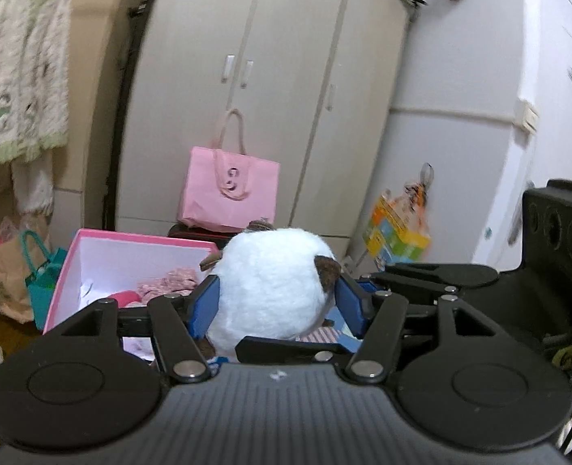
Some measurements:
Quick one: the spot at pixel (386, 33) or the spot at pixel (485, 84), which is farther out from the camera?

That would be the spot at pixel (386, 33).

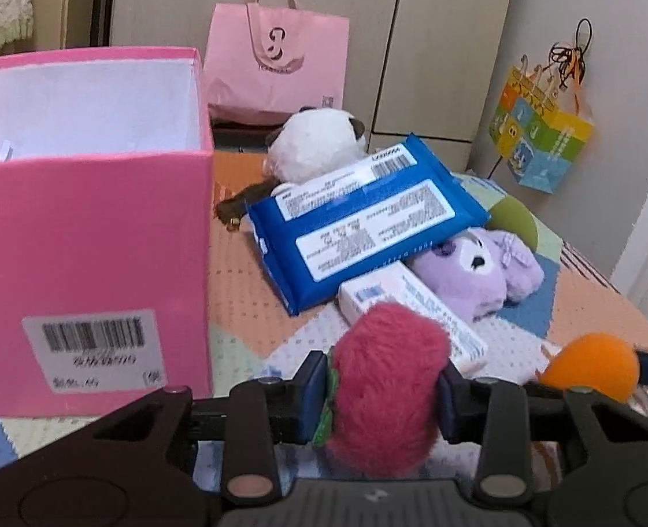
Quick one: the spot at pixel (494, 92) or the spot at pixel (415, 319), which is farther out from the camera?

That would be the spot at pixel (494, 92).

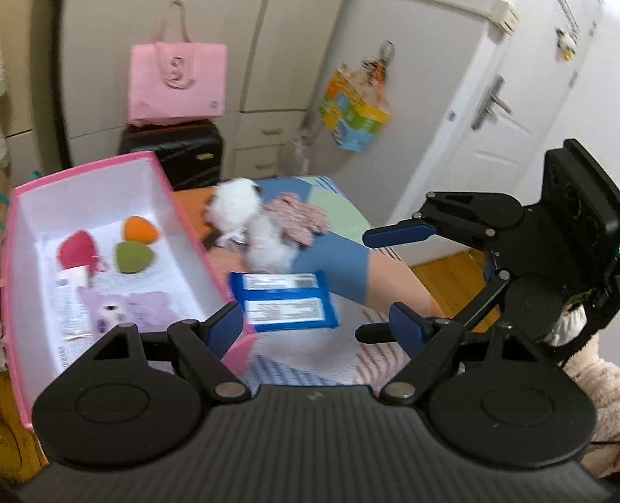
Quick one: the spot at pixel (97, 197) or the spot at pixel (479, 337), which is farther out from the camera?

That would be the spot at pixel (97, 197).

